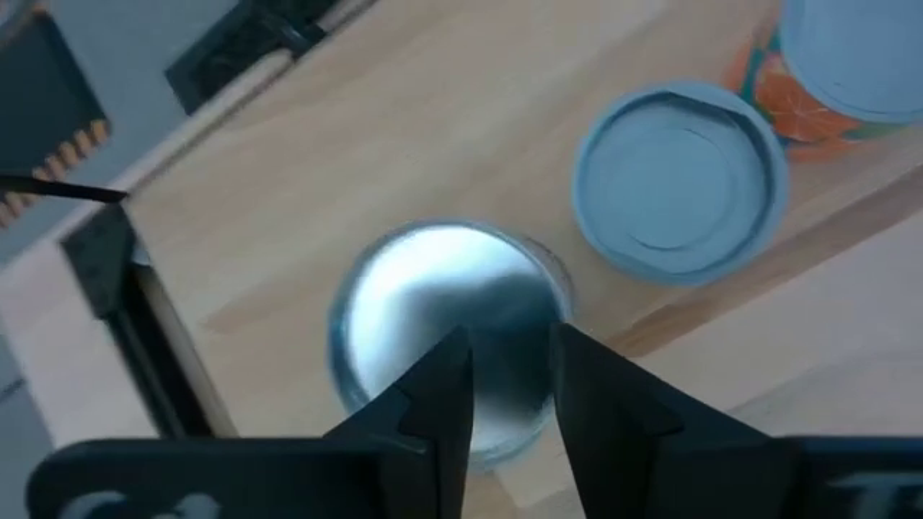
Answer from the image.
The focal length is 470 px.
**Question:** Hey, is the blue-grey-topped can seen at (x=681, y=175) within 120 millimeters of your fingertips right now? Return JSON.
**Answer:** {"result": true}

